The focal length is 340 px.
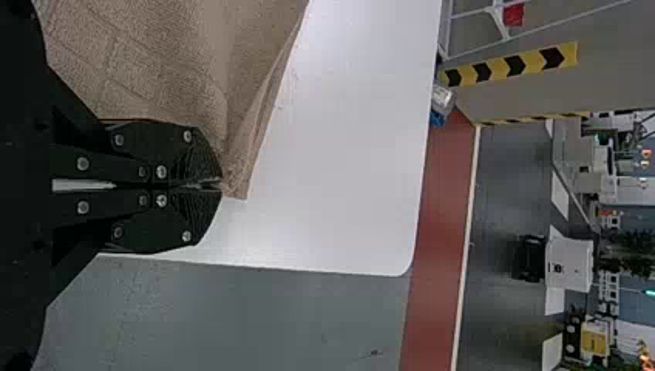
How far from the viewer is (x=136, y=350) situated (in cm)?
91.3

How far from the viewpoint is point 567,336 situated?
6751 mm

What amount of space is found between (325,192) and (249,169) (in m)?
0.099

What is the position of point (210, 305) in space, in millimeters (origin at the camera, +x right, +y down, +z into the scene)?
(-392, 390, 1074)

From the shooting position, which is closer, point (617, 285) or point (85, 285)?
point (85, 285)

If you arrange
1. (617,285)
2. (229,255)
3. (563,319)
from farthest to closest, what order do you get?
(617,285)
(563,319)
(229,255)

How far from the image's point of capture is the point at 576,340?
21.876 feet

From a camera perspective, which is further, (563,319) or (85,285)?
(563,319)

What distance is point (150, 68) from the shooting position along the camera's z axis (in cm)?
20.7

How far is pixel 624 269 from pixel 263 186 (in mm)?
14310

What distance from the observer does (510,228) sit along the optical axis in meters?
3.840

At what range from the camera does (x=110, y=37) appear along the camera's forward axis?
0.634 feet

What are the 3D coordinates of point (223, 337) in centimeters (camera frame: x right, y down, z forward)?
(-36.4, 51.1, 111.0)

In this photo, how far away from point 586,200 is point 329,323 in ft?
35.436

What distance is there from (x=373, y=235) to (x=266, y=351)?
3.508 feet

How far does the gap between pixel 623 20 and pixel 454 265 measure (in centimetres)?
180.1

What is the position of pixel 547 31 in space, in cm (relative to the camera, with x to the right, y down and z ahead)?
(120.5, -85.4, 186.2)

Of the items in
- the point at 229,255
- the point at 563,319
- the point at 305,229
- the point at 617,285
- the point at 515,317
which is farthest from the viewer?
the point at 617,285

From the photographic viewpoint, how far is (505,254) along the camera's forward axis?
370.5 cm

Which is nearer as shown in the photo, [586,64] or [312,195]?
[312,195]

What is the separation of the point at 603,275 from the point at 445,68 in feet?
41.422

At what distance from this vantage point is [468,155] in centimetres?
281.0

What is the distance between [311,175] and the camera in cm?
31.8
